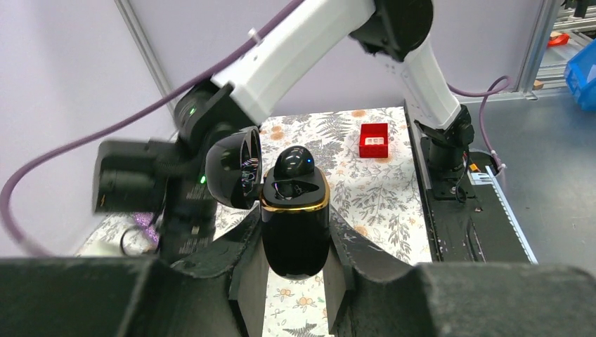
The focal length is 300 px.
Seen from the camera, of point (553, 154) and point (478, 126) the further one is point (478, 126).
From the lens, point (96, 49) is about 72.7 centimeters away.
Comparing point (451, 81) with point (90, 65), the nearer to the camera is point (90, 65).
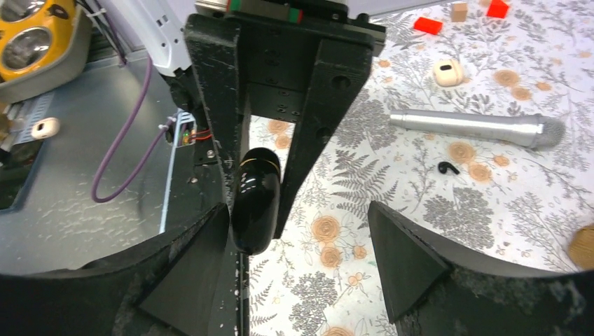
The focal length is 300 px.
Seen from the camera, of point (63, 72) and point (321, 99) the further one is point (63, 72).
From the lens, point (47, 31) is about 72.1 centimeters away.
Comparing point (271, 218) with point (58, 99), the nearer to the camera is point (271, 218).
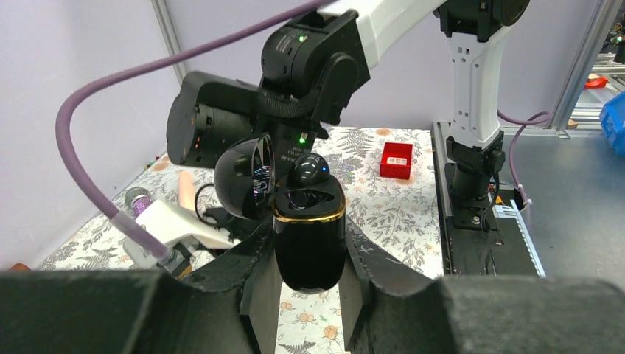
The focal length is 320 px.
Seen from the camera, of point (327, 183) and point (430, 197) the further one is point (430, 197).
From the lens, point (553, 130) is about 79.0 centimeters away.
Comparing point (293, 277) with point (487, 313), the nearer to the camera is point (487, 313).
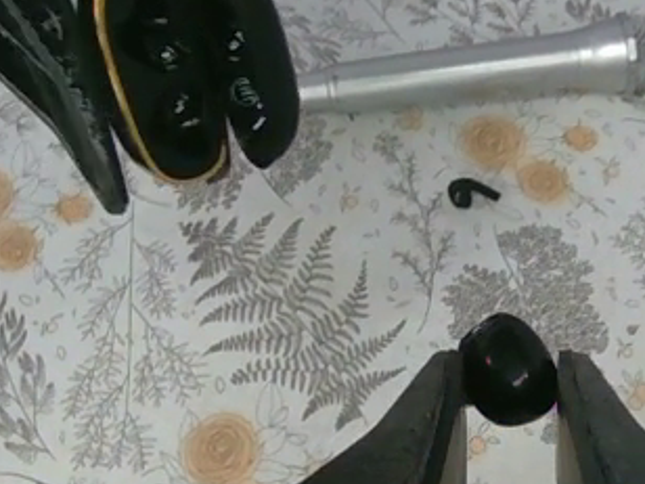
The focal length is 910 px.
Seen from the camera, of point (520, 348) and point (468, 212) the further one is point (468, 212).
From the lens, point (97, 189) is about 25.9 centimeters away.
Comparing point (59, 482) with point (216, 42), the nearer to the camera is point (216, 42).
